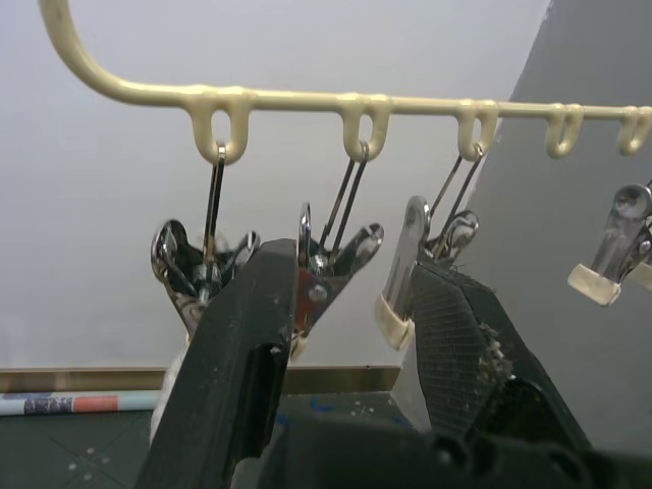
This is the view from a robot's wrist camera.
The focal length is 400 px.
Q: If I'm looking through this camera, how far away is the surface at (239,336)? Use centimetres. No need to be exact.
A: The camera is 6 cm from the surface at (239,336).
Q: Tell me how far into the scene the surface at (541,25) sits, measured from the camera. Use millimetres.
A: Maybe 799 mm.
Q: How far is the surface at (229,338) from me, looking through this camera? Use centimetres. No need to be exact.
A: Roughly 6 cm.
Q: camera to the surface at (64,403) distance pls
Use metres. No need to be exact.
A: 0.89 m or so.
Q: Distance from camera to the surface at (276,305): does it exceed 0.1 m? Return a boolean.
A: False
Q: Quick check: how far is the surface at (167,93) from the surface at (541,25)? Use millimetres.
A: My estimate is 918 mm.
